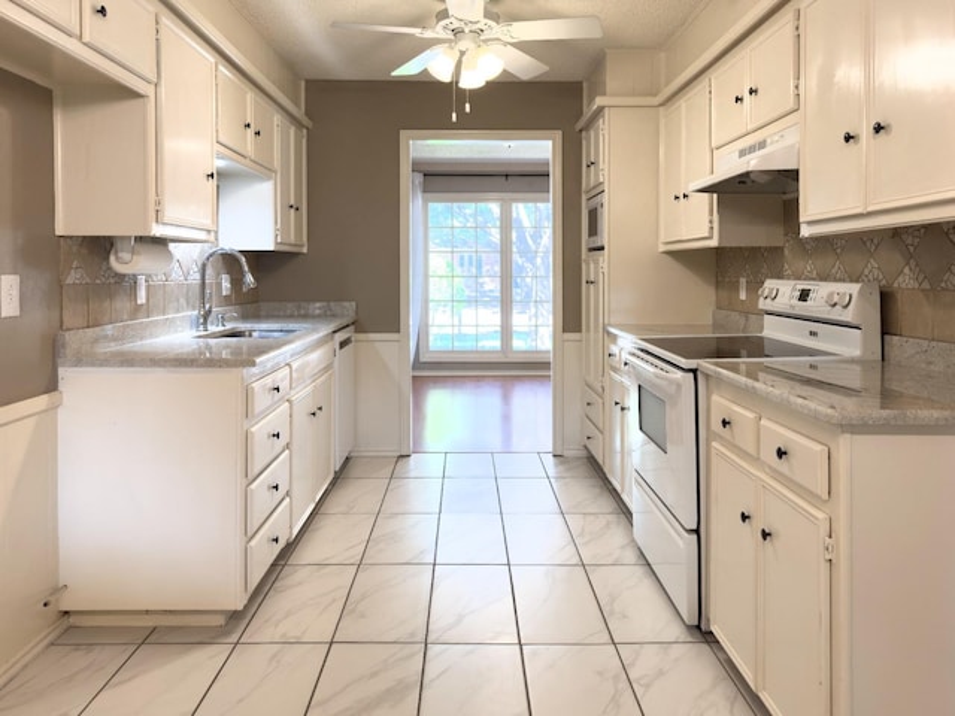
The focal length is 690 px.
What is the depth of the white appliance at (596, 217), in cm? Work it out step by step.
Edge pixels: (595, 194), (595, 250)
Actual size: about 33.8 cm
Size in the image = 250 - 194 = 56 px
Distance from the camera = focal length * actual size / size in the image = 690 * 33.8 / 56 = 416.5 cm
